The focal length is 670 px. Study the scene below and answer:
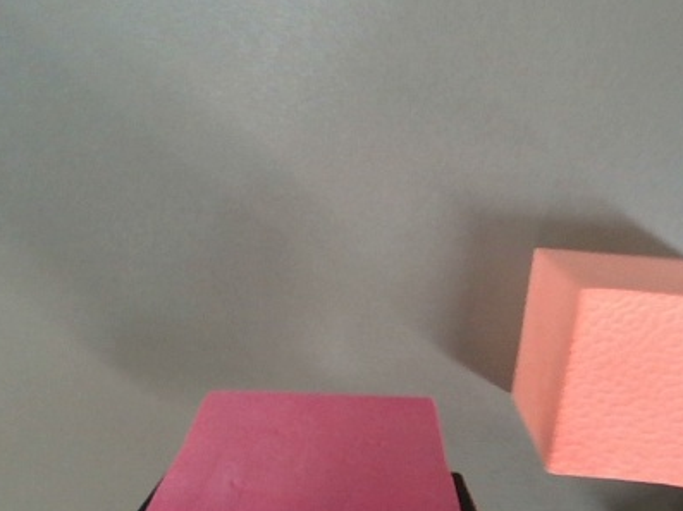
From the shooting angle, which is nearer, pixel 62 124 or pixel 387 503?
pixel 387 503

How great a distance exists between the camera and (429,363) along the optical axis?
0.260 metres

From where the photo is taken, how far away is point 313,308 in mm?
259

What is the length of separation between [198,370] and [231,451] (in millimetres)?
126

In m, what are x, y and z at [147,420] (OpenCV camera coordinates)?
(-0.080, 0.068, 0.274)

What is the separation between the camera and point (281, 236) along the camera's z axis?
0.836ft

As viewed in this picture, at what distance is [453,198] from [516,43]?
58 millimetres

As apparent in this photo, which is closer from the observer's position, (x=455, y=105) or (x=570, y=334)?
(x=570, y=334)

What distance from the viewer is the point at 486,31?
0.770ft

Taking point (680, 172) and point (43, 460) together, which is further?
point (43, 460)

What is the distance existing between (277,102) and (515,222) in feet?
0.321

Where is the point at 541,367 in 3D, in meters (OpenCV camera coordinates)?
(0.067, 0.037, 0.220)

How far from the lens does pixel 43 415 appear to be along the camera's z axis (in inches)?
10.93

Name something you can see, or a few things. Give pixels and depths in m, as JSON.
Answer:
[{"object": "orange cube", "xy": [649, 372], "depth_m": 0.191}]

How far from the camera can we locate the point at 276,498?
129mm

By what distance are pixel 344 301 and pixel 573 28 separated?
128 mm

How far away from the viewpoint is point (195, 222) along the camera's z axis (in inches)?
10.09

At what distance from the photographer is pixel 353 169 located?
248mm
